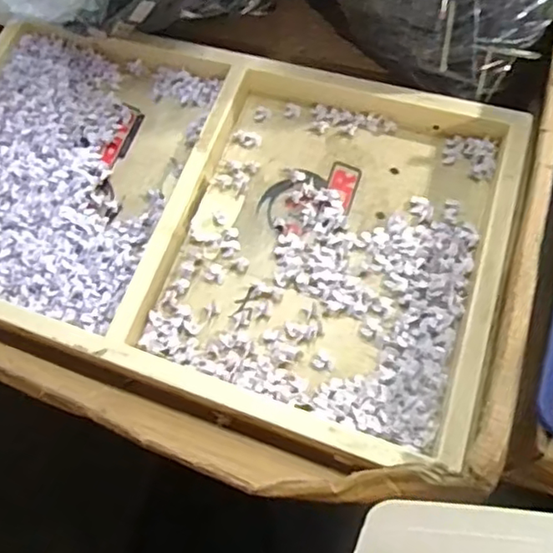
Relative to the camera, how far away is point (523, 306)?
0.257m

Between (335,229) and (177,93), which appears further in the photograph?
(177,93)

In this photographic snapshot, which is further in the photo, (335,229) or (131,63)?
(131,63)

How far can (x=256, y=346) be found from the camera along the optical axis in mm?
297

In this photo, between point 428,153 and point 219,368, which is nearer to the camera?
point 219,368

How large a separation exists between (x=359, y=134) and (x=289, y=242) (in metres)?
0.081

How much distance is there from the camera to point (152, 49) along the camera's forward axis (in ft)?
1.166

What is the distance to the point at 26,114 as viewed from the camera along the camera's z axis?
0.338 metres

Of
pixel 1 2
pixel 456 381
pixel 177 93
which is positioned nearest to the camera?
pixel 456 381

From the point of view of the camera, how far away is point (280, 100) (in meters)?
0.355

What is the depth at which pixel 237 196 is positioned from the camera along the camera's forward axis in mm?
332

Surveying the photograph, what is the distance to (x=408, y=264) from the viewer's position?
1.008ft

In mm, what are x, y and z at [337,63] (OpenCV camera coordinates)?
(38, -139, 377)

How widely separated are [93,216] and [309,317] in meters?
0.133

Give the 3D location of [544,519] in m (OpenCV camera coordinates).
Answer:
(0.085, 0.077, 0.211)

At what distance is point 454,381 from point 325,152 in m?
0.143

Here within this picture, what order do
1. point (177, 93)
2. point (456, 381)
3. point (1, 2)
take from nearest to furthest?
point (456, 381), point (1, 2), point (177, 93)

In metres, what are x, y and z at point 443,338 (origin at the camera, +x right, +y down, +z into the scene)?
(0.077, 0.028, 0.294)

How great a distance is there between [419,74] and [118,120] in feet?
0.592

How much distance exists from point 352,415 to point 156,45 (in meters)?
0.244

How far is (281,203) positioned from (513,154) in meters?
0.121

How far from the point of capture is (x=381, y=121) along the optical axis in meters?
0.342

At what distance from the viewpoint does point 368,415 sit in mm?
283
